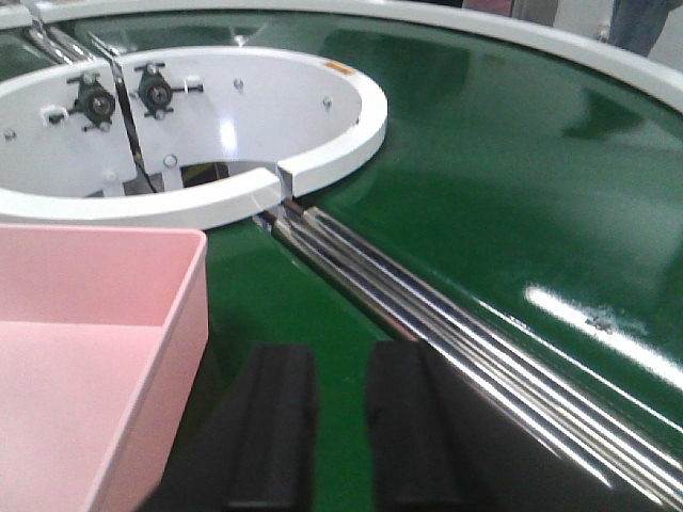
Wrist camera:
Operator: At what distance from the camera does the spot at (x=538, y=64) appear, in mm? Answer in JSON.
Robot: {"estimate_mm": 1075}
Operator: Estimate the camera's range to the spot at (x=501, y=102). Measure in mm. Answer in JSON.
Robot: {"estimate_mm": 908}
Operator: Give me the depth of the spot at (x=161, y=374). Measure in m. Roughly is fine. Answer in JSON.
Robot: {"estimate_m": 0.32}
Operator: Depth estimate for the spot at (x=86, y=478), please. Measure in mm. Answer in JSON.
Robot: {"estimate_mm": 341}
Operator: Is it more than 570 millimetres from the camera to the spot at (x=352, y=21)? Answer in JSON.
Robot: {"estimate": true}
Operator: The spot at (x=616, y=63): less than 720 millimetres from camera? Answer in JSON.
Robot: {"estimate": false}
